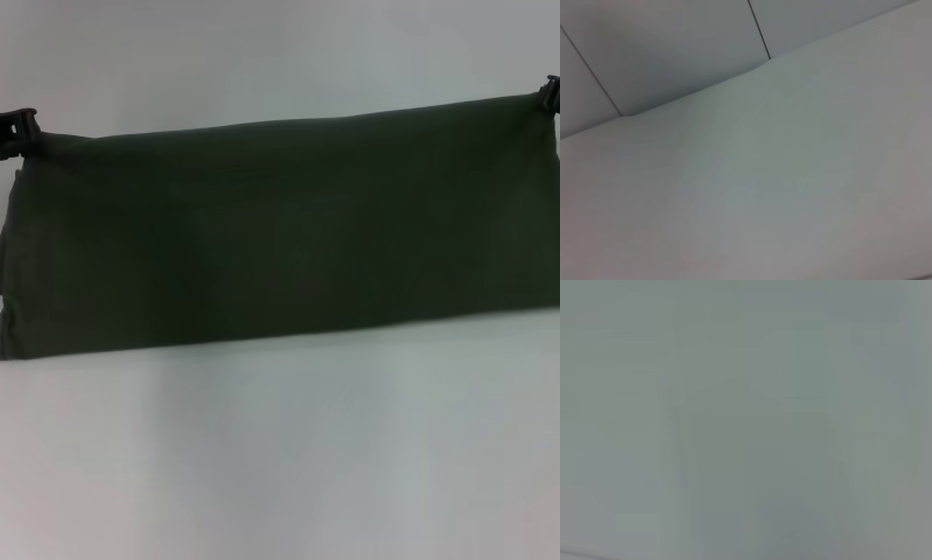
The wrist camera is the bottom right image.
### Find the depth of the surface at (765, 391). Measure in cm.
Approximately 45.6 cm.

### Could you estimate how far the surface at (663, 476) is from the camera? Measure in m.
Approximately 0.378 m.

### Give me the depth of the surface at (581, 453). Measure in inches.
Approximately 14.3 in.

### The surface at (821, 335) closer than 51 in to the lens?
Yes.

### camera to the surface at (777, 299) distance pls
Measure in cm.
Approximately 52.7 cm.

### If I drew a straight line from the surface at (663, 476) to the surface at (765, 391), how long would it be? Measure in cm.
Approximately 10.3 cm.

